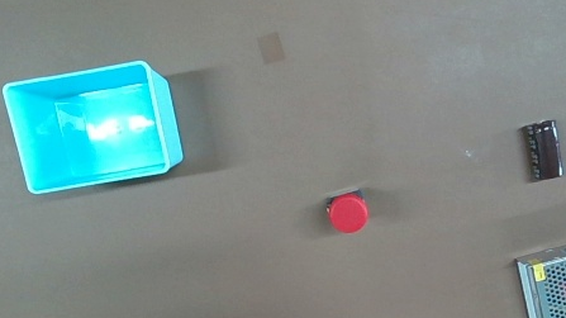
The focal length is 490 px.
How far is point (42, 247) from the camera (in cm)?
56.5
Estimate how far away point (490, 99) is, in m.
0.54
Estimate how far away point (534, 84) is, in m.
0.54
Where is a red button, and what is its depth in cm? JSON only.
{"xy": [347, 208], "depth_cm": 48.8}
